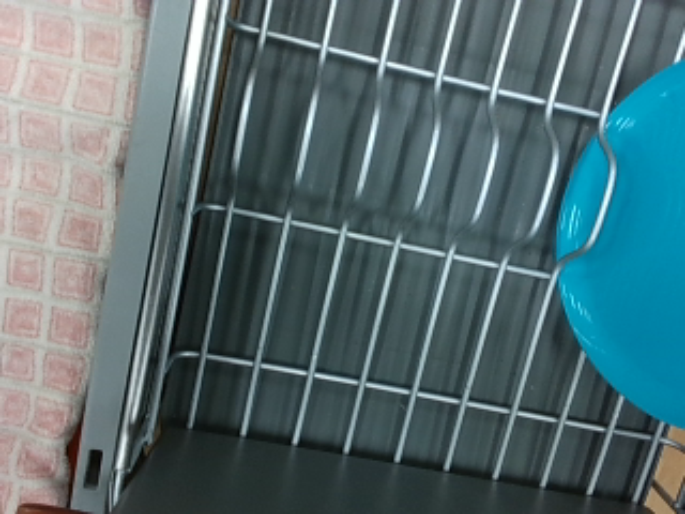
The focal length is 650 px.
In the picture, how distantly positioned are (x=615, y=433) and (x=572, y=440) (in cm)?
2.6

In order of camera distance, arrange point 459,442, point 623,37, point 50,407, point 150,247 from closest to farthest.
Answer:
point 150,247 → point 50,407 → point 623,37 → point 459,442

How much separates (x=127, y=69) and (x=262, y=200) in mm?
107

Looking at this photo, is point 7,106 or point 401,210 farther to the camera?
point 401,210

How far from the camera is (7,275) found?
0.982 ft

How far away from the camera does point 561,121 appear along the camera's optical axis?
1.217 ft

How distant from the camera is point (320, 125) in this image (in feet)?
1.181

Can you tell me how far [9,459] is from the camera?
30.5 centimetres

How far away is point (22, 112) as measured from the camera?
11.19 inches

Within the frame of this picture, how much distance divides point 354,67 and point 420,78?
0.121 ft

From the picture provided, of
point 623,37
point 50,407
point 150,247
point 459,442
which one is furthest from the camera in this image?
point 459,442

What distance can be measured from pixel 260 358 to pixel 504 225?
159mm

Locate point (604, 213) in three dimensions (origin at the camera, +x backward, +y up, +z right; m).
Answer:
(-0.327, 0.021, 0.125)

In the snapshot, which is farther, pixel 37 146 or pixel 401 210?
pixel 401 210

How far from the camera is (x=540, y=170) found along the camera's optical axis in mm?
376

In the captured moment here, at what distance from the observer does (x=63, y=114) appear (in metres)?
0.285

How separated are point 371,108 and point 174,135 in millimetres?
129

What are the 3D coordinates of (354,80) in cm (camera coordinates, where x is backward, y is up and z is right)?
(-35.8, 9.6, 0.0)

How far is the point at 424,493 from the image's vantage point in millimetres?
350

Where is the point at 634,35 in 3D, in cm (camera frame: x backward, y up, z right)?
(-36.6, 12.2, 15.6)

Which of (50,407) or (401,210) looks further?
(401,210)

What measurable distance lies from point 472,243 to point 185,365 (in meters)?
0.180

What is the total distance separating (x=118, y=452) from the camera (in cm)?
29.6
